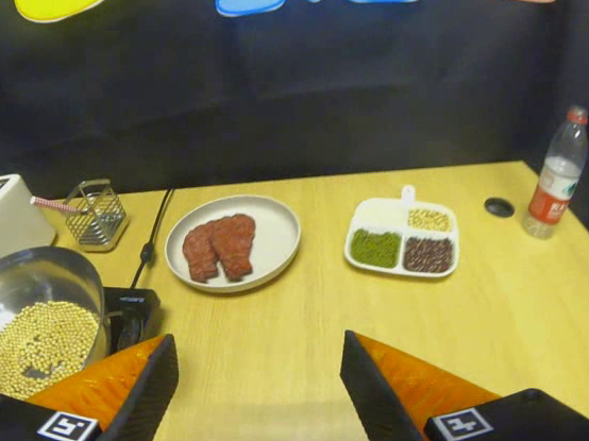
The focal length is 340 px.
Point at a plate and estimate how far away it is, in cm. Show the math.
Position in the image: (278, 222)
Opposite edges: (164, 255), (300, 233)
Span in the image = √((300 − 164)² + (255 − 233)²) = 138 px
Physical span ≈ 20.7 cm
Distance = focal length × physical span / span in the image = 340 × 20.7 / 138 = 51.0 cm
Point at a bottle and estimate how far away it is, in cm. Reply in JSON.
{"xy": [541, 211], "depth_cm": 37.8}
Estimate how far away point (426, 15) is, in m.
0.446
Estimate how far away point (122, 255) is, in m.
0.534
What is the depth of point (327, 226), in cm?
51.7
